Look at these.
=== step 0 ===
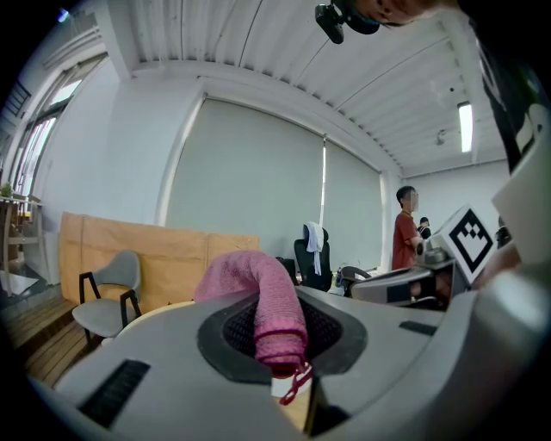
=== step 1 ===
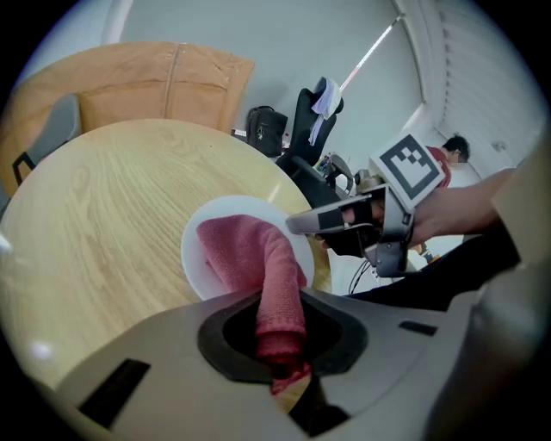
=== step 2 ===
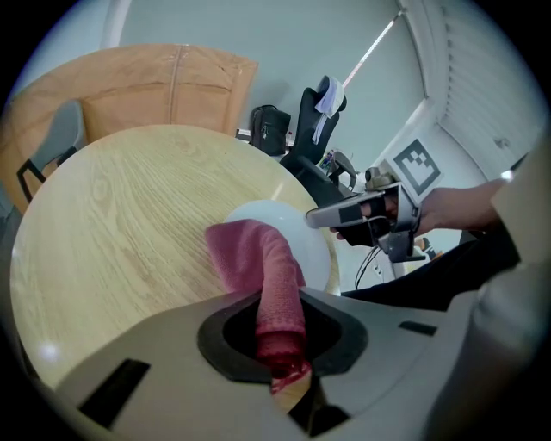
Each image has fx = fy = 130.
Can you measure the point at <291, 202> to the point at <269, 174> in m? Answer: 0.09 m
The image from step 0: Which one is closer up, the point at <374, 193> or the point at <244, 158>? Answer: the point at <244, 158>
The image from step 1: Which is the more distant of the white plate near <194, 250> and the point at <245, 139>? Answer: the point at <245, 139>
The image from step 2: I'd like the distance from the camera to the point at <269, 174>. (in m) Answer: 0.30 m
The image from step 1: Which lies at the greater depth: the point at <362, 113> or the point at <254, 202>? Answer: the point at <362, 113>
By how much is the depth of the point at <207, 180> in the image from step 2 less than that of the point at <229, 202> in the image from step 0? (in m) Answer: 1.05 m
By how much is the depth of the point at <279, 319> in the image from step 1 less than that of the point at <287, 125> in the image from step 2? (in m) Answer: 0.96 m
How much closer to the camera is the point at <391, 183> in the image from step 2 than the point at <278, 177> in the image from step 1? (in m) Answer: 0.17 m
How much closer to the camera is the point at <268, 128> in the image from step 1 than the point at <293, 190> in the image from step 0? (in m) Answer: 0.62 m
